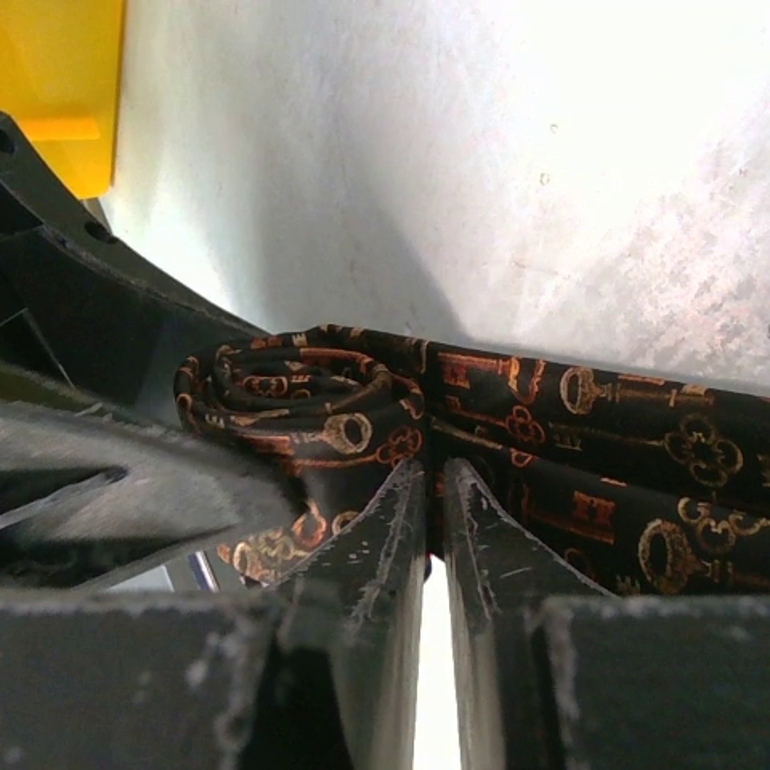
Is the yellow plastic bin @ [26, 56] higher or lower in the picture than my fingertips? Higher.
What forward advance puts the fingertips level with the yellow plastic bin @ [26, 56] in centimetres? 16.4 cm.
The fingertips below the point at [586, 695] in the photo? No.
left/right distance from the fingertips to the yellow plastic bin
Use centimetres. 14.5 cm to the left.
